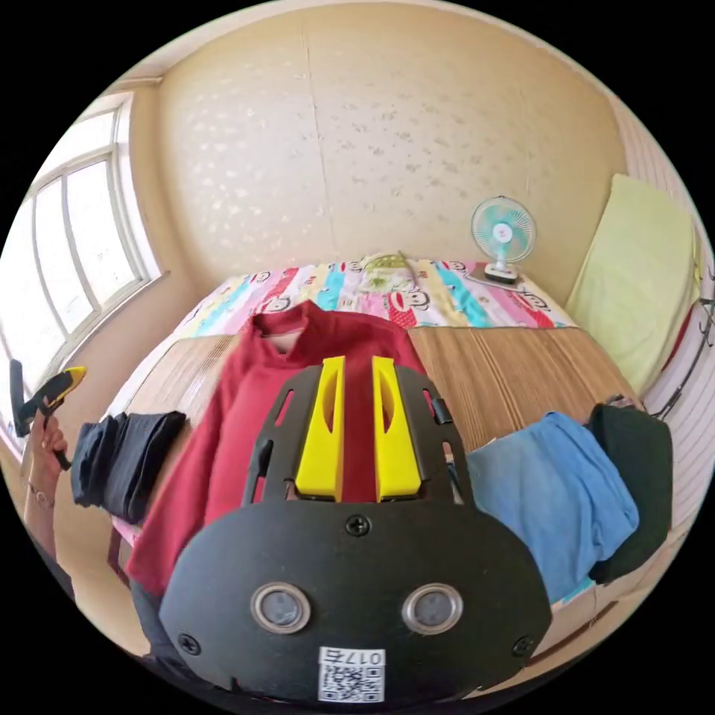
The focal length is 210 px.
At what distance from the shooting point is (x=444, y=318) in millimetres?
917

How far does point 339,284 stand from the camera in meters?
1.262

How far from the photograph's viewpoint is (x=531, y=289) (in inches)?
43.18

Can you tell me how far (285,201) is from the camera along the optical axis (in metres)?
1.221

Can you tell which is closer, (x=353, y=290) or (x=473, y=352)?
(x=473, y=352)

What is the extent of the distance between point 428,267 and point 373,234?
1.571 feet

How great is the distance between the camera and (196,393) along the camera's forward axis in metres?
0.702

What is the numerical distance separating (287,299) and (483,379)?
1.103 meters

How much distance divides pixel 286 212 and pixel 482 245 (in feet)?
4.825

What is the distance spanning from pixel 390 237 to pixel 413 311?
812mm

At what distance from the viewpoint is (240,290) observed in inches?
54.61

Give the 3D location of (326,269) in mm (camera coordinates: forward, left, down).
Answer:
(1450, 232, -707)

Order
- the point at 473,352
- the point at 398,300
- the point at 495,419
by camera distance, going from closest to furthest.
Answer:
1. the point at 495,419
2. the point at 473,352
3. the point at 398,300

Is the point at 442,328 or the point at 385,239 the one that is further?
the point at 385,239

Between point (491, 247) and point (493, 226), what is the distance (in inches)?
6.70

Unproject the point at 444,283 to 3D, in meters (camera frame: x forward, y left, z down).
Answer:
(1.178, -0.540, -0.509)

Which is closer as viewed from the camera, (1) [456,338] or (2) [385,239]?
(1) [456,338]

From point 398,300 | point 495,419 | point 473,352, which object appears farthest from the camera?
point 398,300

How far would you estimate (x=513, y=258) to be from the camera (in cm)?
114.3

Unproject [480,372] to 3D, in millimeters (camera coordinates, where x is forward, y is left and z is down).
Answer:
(665, -437, 24)

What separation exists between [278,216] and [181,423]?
1.539 m

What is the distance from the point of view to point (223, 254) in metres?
1.504

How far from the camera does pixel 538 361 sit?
0.663m
